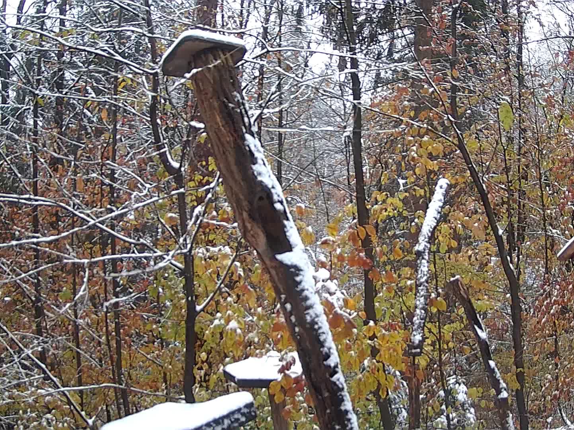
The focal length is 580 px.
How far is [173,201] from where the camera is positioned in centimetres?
580

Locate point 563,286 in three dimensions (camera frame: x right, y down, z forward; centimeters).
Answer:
(267, 69, 546)

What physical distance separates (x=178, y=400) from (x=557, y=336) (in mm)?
3773

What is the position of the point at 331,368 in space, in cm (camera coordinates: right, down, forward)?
(22, 74, 279)

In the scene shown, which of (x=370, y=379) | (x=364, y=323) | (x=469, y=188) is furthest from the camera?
(x=469, y=188)

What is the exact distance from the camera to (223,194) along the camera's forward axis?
244 inches

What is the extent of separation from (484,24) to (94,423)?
19.8ft

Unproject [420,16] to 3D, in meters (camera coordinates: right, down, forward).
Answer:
(1.33, -1.98, 5.73)

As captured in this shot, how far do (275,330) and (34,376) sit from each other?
3.37m

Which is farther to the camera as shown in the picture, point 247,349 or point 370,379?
point 247,349

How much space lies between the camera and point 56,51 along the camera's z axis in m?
5.51

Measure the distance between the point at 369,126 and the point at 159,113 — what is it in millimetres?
2531

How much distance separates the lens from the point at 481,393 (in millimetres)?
7233

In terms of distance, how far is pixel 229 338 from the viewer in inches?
160

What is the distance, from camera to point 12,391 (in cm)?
581

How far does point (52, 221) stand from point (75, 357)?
1551mm

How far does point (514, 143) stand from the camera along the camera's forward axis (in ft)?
21.1

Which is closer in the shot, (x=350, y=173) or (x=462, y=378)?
(x=462, y=378)

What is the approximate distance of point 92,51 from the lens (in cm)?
357

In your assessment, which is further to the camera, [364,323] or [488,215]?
[364,323]

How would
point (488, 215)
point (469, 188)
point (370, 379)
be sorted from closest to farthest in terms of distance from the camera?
1. point (370, 379)
2. point (488, 215)
3. point (469, 188)

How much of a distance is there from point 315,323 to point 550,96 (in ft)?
15.0

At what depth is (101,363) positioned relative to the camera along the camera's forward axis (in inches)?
253
